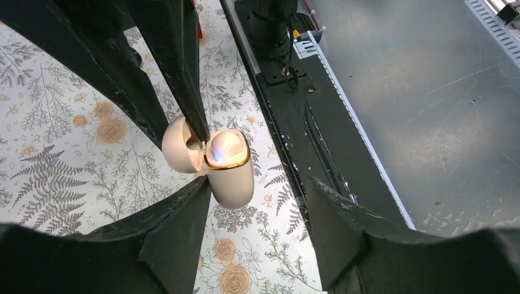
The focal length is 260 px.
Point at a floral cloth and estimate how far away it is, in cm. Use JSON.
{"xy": [65, 128], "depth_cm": 40.8}
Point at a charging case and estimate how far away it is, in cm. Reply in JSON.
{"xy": [188, 154], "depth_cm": 11.8}
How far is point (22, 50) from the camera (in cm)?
45.7
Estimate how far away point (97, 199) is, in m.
0.371
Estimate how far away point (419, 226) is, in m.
0.370
